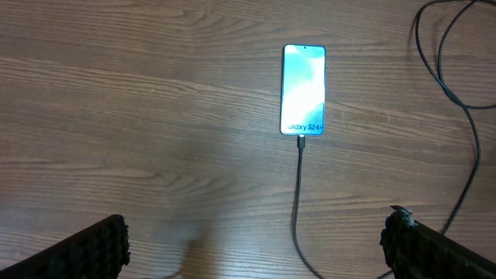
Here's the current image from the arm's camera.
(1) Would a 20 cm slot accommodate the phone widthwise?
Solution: Yep
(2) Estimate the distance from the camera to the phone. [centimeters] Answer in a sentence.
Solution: By my estimate, the phone is 44.0 cm from the camera.
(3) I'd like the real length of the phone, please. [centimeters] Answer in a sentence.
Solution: The longest side of the phone is approximately 15.6 cm.
